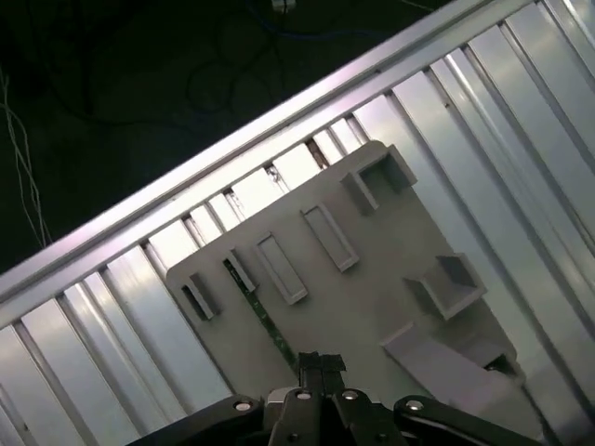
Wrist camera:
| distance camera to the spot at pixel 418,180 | 30.8 centimeters |
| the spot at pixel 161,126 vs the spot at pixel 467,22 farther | the spot at pixel 161,126 |
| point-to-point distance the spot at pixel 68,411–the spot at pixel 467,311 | 33.2 centimeters |
